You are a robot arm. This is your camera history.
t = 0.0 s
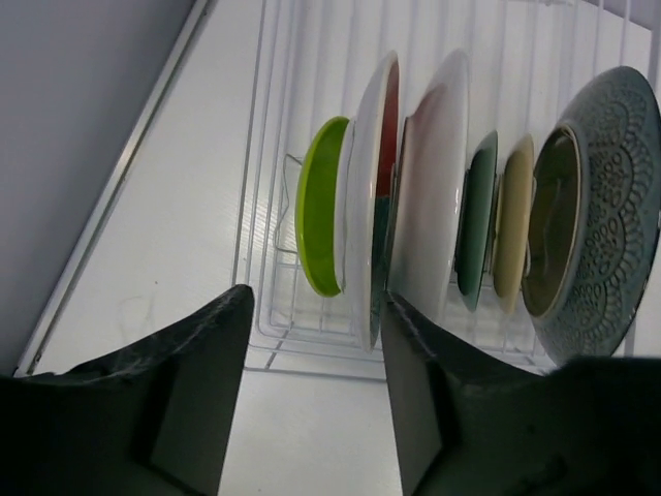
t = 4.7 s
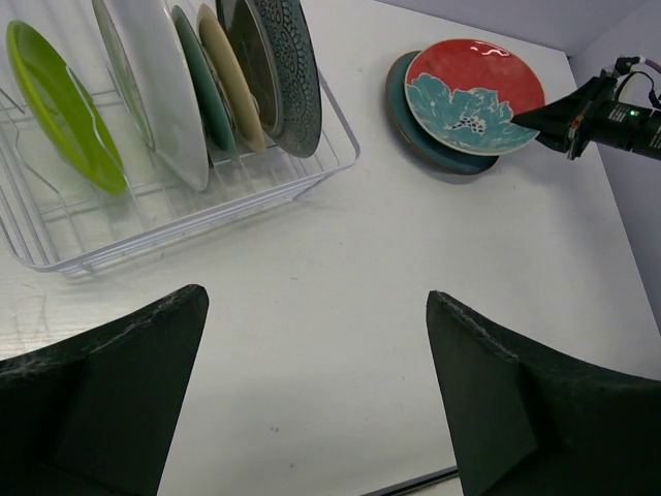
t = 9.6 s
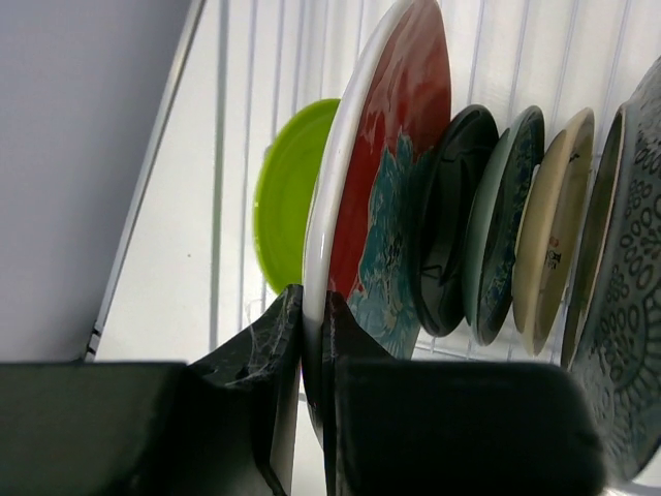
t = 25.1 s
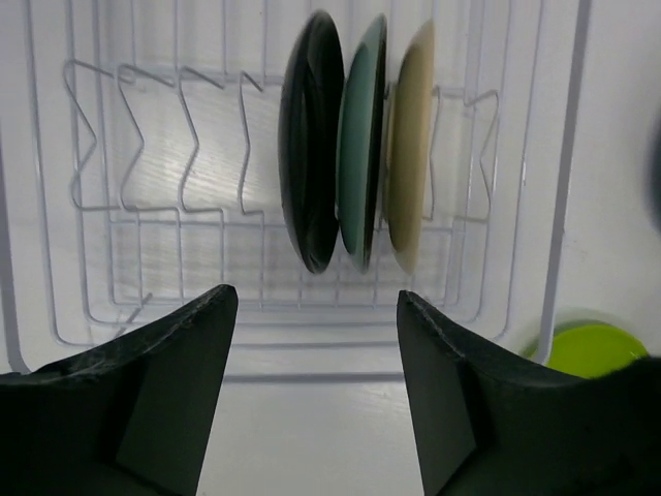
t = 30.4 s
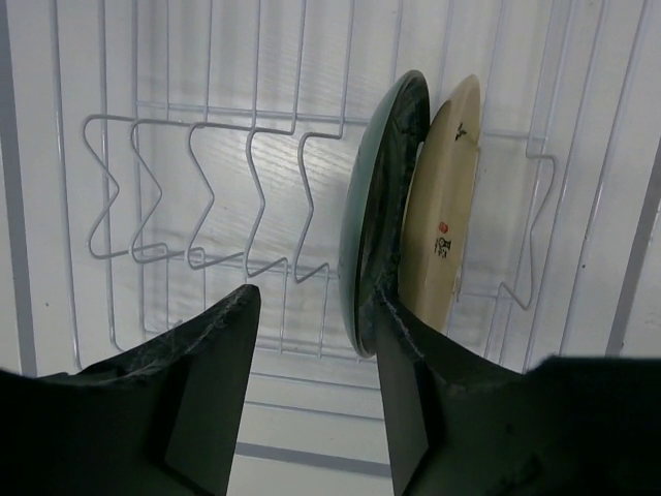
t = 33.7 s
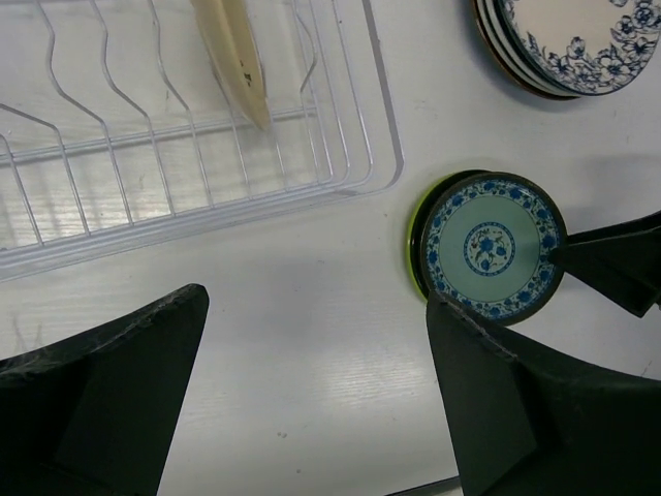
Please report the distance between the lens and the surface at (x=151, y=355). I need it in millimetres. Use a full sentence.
The depth of the surface at (x=151, y=355) is 107 mm.

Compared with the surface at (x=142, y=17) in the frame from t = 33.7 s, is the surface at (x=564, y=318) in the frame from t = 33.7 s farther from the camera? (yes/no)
yes

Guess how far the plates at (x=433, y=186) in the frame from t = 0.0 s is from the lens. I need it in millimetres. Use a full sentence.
The estimated depth of the plates at (x=433, y=186) in the frame from t = 0.0 s from the camera is 214 mm.

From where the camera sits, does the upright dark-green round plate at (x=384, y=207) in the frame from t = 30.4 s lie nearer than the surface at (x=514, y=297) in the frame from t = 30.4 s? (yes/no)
yes

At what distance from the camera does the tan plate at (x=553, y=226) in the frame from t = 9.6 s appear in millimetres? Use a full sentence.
The z-distance from the camera to the tan plate at (x=553, y=226) in the frame from t = 9.6 s is 190 mm.

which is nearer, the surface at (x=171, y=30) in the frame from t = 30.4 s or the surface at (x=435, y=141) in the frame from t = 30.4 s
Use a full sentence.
Of the surface at (x=171, y=30) in the frame from t = 30.4 s and the surface at (x=435, y=141) in the frame from t = 30.4 s, the one in front from the camera's view is the surface at (x=435, y=141) in the frame from t = 30.4 s.

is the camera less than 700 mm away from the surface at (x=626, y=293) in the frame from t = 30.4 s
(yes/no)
yes

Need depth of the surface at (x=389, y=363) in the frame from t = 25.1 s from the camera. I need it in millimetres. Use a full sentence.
From where the picture was taken, the surface at (x=389, y=363) in the frame from t = 25.1 s is about 361 mm away.

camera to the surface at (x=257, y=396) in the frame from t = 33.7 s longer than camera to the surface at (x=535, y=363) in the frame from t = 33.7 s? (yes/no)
yes

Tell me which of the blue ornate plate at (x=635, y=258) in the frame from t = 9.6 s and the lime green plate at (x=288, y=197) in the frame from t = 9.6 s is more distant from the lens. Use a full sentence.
Checking the blue ornate plate at (x=635, y=258) in the frame from t = 9.6 s against the lime green plate at (x=288, y=197) in the frame from t = 9.6 s, the farther from the camera turns out to be the lime green plate.

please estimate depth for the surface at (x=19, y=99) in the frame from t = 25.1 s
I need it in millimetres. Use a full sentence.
From where the picture was taken, the surface at (x=19, y=99) in the frame from t = 25.1 s is about 290 mm away.

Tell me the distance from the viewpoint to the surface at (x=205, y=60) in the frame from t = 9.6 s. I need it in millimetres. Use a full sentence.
The depth at the surface at (x=205, y=60) in the frame from t = 9.6 s is 395 mm.

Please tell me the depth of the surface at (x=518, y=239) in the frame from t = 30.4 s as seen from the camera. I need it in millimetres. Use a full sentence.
The photo places the surface at (x=518, y=239) in the frame from t = 30.4 s at a depth of 293 mm.

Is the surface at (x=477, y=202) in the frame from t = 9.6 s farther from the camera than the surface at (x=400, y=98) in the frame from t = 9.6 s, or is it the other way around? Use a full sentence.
Of the surface at (x=477, y=202) in the frame from t = 9.6 s and the surface at (x=400, y=98) in the frame from t = 9.6 s, the one farther from the camera is the surface at (x=477, y=202) in the frame from t = 9.6 s.

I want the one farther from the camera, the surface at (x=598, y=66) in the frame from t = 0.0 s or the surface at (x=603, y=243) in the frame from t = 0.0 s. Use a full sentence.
Between the surface at (x=598, y=66) in the frame from t = 0.0 s and the surface at (x=603, y=243) in the frame from t = 0.0 s, the more distant from the lens is the surface at (x=598, y=66) in the frame from t = 0.0 s.

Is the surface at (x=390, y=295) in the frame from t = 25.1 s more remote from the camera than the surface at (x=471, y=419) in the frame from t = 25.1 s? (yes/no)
yes

